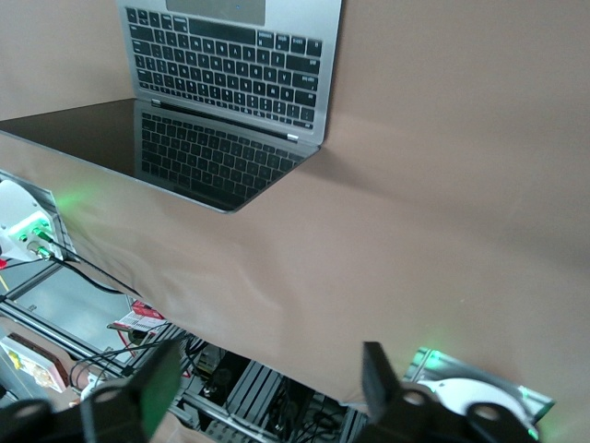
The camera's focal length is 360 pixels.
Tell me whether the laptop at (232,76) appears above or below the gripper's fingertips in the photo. above
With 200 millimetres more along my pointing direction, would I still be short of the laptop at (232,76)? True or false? true
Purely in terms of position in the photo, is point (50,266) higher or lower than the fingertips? higher
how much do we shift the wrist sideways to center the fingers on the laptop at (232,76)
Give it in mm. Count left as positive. 67
